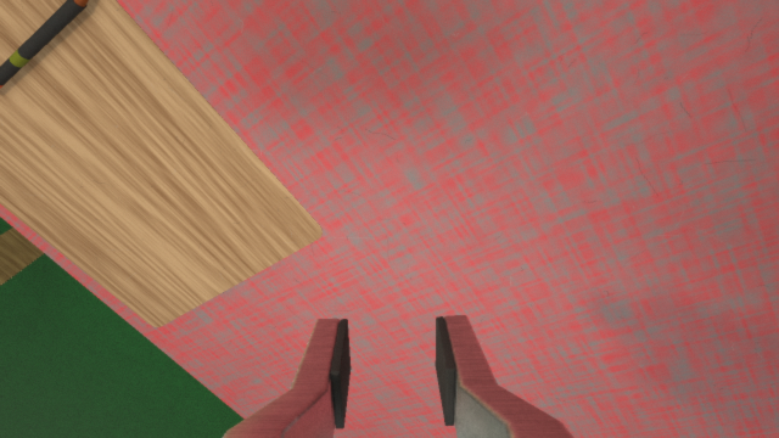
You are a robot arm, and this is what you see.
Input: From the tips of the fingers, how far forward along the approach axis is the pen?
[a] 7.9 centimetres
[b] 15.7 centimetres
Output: b
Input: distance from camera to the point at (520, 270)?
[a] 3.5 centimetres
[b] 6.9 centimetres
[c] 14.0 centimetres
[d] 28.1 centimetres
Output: d
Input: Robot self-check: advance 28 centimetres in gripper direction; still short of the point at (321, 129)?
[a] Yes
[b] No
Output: b
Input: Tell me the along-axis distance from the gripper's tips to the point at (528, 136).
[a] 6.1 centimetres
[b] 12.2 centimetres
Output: b
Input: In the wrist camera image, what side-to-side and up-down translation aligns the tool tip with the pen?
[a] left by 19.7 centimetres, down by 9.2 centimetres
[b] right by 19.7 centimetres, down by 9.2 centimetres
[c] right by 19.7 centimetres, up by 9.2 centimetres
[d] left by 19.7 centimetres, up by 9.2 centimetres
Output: d
